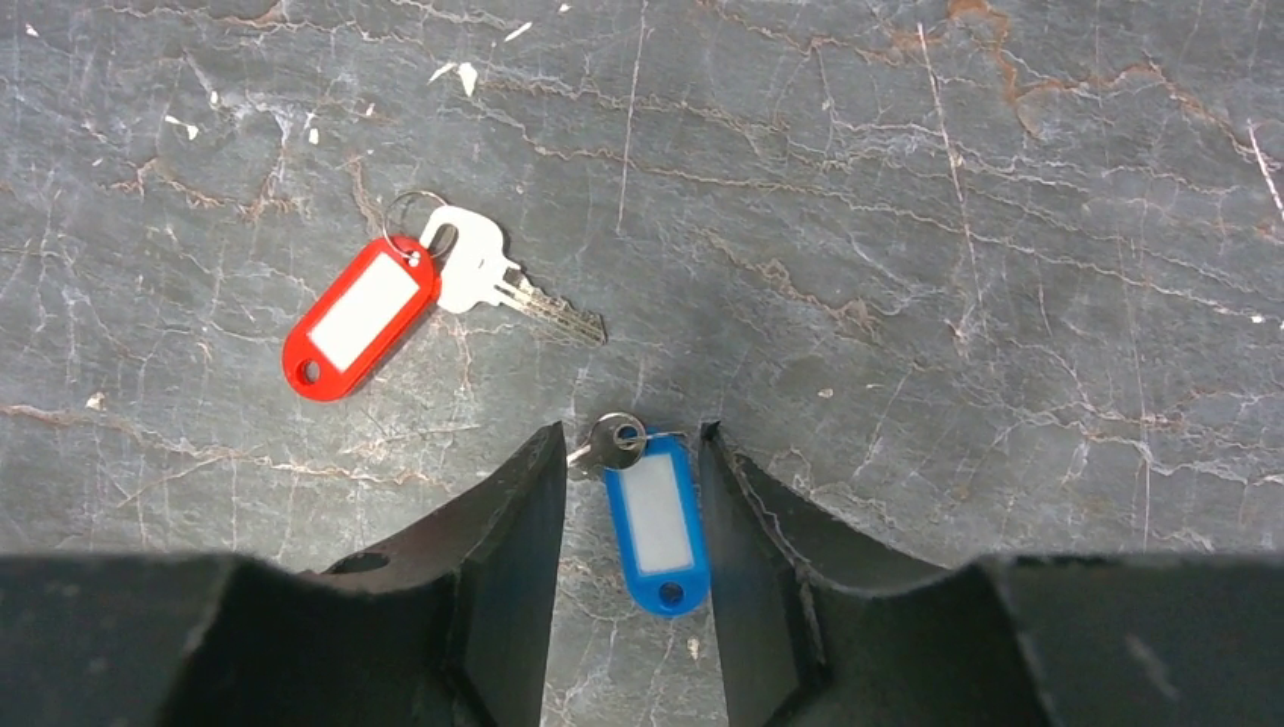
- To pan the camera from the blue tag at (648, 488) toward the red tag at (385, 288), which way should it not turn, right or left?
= right
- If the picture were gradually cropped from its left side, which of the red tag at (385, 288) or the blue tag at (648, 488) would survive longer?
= the blue tag
